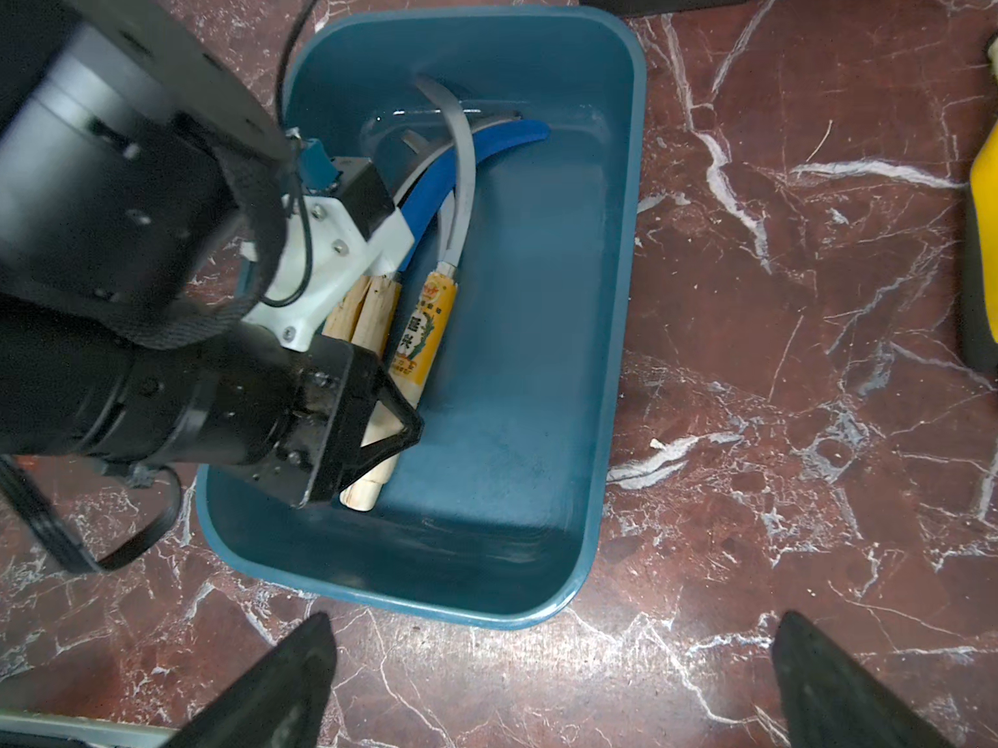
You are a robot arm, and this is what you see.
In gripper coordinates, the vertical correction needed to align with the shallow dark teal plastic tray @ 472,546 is 14.0 centimetres down.
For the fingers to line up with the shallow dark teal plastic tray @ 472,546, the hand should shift 5.5 centimetres to the left.
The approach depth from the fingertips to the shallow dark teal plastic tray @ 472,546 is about 16.1 centimetres.
